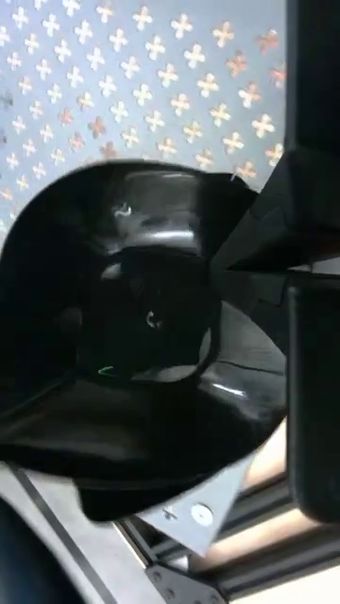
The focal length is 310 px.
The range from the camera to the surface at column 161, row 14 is 11.2 cm.
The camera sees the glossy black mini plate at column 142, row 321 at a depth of 14.2 cm.
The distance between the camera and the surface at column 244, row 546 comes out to 27.8 cm.
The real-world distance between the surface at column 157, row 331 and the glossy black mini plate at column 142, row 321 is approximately 0.9 cm.
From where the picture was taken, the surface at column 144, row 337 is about 14.3 cm away.
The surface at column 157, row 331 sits 14.1 cm from the camera.
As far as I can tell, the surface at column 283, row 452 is 25.9 cm from the camera.
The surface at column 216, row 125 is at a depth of 11.2 cm.
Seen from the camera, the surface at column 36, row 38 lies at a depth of 12.8 cm.
